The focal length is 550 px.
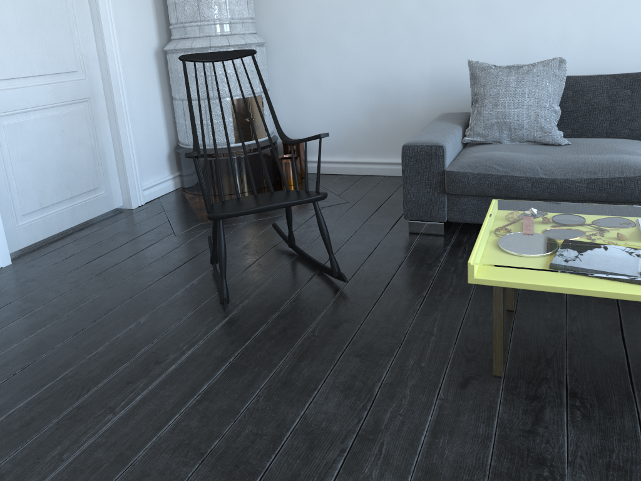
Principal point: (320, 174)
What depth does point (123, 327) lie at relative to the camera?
84.7 inches

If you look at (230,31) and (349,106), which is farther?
(349,106)

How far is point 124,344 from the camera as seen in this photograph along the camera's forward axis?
202 centimetres

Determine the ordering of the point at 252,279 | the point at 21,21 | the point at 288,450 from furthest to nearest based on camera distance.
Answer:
the point at 21,21, the point at 252,279, the point at 288,450

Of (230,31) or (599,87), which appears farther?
(230,31)

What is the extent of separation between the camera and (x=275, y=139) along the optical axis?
4111 mm

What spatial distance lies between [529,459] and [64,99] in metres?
3.03

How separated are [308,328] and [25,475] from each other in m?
0.97

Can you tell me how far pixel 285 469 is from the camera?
1380 mm

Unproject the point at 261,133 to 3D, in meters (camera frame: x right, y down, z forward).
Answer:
(-0.42, -0.30, 3.97)

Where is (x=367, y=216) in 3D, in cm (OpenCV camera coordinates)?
(28, 24, 323)

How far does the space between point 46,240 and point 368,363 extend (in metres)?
2.30

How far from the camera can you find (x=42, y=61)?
3.14 m

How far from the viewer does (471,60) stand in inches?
127

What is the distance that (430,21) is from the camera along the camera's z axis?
12.1ft

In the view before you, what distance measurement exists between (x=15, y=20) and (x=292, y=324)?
2.27 meters

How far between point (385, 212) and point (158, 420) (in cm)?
194

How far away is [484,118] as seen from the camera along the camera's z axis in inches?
119

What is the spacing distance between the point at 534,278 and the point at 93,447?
4.25 feet

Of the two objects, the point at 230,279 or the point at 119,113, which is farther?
the point at 119,113

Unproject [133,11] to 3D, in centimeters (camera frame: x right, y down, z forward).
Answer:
(-126, -110, 371)

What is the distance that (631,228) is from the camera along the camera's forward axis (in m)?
10.0

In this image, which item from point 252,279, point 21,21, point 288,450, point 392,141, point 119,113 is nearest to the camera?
point 288,450
